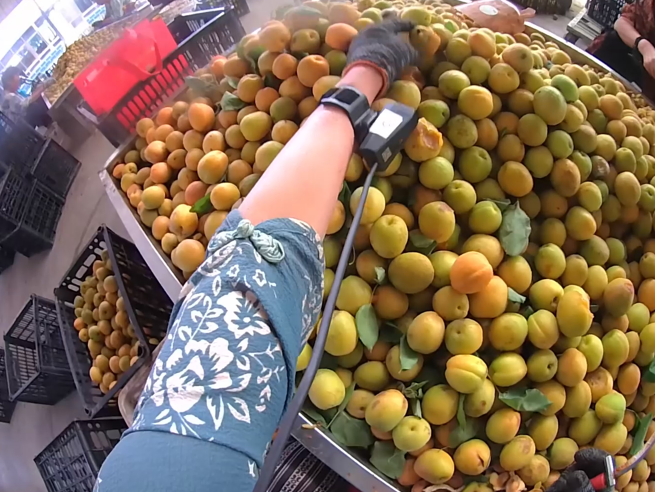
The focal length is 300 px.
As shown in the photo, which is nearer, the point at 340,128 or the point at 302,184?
the point at 302,184

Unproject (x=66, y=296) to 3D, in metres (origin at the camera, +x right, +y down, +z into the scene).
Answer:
(-0.867, 0.160, 0.708)

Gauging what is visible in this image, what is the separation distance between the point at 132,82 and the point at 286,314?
655 millimetres

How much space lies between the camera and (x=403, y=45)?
29.3 cm

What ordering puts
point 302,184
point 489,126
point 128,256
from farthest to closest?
point 128,256, point 489,126, point 302,184

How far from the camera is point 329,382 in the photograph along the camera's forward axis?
0.294 meters

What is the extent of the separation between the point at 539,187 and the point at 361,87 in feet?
0.946

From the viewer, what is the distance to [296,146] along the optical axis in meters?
0.237

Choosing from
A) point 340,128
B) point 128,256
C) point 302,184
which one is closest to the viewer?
point 302,184

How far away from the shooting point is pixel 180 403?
117mm

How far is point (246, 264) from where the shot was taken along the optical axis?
6.77 inches

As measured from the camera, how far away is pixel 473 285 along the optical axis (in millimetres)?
275

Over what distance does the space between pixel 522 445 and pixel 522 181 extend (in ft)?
0.991

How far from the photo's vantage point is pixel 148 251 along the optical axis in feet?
1.390

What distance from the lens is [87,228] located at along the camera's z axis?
45.62 inches

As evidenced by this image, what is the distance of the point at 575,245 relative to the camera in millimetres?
310

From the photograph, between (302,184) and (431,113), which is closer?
(302,184)

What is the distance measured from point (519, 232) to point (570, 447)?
26.6 centimetres

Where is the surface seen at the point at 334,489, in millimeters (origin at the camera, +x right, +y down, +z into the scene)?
(8, 294, 277)

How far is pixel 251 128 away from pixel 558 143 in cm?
43.2

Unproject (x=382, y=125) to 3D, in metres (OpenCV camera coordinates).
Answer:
(0.051, -0.112, 0.260)

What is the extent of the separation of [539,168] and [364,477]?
1.407 feet
